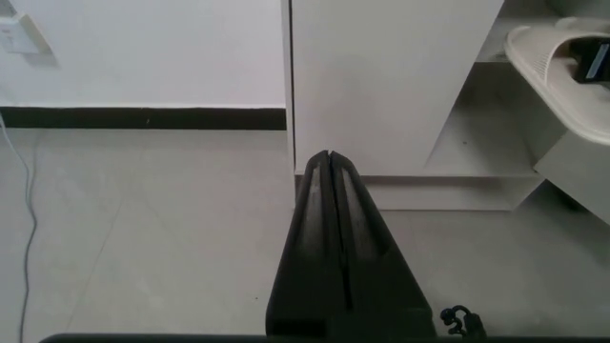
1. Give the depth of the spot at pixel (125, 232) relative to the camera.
Somewhere near 626 mm.
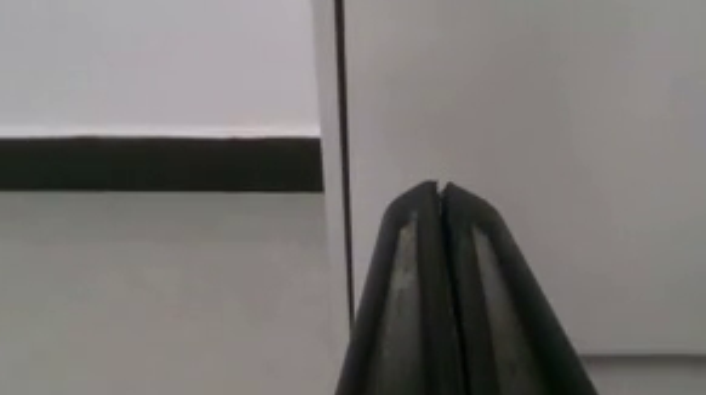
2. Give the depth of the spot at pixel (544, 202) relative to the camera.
Somewhere near 375 mm.
